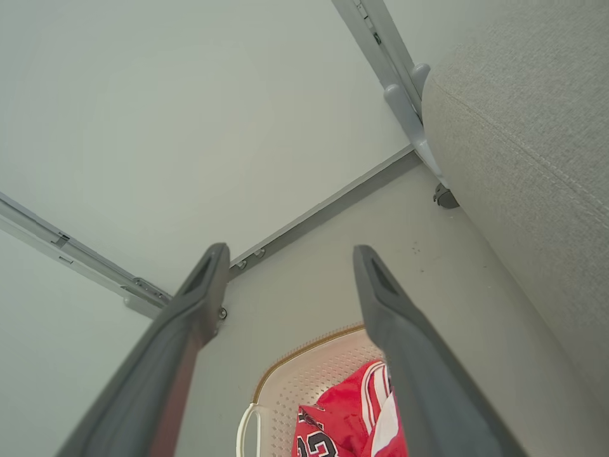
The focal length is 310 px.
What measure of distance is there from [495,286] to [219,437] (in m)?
0.672

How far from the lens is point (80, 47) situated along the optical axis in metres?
0.602

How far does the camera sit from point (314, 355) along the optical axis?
521mm

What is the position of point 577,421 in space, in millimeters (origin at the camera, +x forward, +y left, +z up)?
(391, -334, -237)

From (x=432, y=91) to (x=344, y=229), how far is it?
1.584 ft

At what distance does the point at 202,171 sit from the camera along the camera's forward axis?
808 mm

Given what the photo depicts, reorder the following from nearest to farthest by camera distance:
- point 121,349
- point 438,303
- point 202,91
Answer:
point 438,303 < point 202,91 < point 121,349

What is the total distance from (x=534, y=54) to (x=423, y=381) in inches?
14.18

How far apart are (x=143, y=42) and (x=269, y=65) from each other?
0.874ft

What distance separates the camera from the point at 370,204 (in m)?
0.879

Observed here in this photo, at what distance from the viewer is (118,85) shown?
65.8cm

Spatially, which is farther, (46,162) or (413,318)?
(46,162)

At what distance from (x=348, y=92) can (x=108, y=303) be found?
87.7 centimetres

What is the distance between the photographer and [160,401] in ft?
0.195

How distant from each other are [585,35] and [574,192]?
149mm

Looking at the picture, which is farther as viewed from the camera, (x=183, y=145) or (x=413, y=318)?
(x=183, y=145)

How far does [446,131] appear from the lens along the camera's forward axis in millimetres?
402

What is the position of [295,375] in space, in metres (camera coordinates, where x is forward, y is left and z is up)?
(0.542, 0.015, -0.256)

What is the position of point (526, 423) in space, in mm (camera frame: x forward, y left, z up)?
(418, -290, -254)

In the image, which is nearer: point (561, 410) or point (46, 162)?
point (561, 410)

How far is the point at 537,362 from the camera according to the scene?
17.78 inches

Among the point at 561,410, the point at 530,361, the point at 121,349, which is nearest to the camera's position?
the point at 561,410

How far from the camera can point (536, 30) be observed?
0.315m
